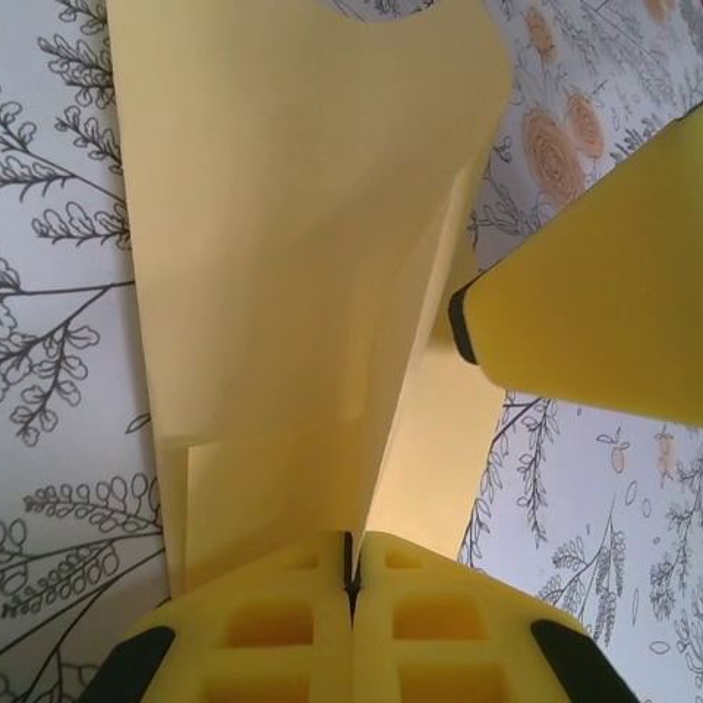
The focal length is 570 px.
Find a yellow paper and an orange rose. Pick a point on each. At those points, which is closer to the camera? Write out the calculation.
Yellow paper: at (308, 142), depth ≈ 11.8 cm
Orange rose: at (585, 125), depth ≈ 22.3 cm
Comparison: 11.8 < 22.3
Answer: yellow paper
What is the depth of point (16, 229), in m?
0.080
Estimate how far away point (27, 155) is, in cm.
8.3
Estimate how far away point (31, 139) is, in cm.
8.4
